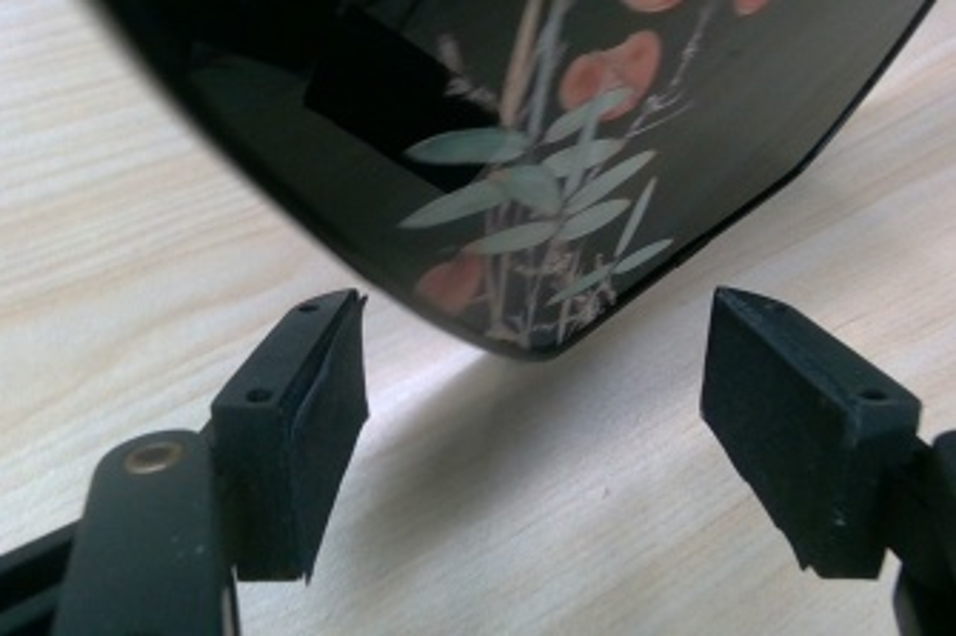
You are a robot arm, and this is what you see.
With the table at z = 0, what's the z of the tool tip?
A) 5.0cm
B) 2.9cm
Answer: B
